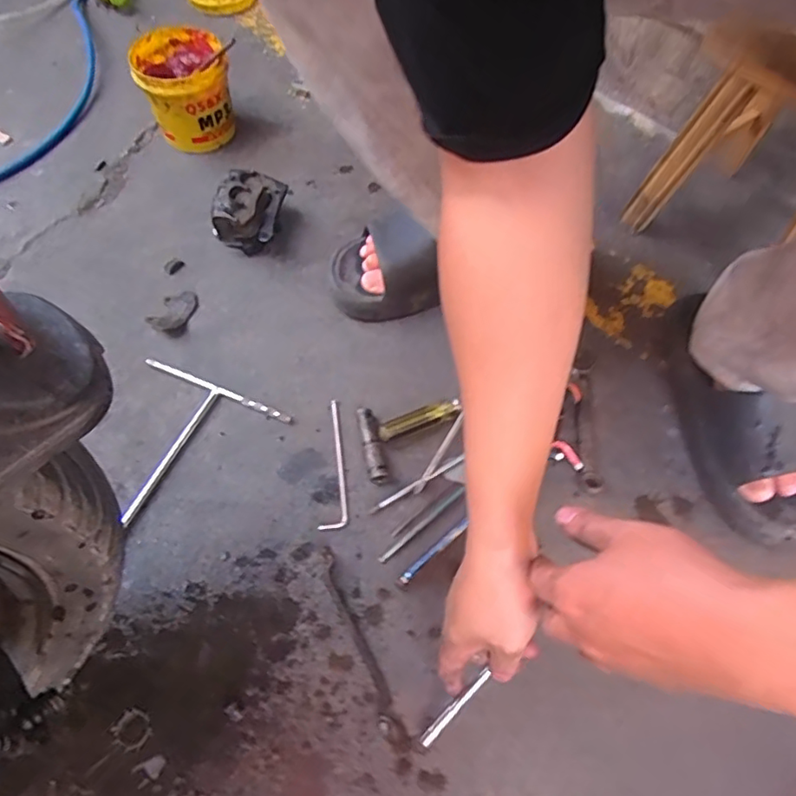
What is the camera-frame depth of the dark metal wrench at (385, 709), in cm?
48.8
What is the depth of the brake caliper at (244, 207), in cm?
69.9
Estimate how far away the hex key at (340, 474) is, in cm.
57.7
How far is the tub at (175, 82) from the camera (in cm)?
78.4
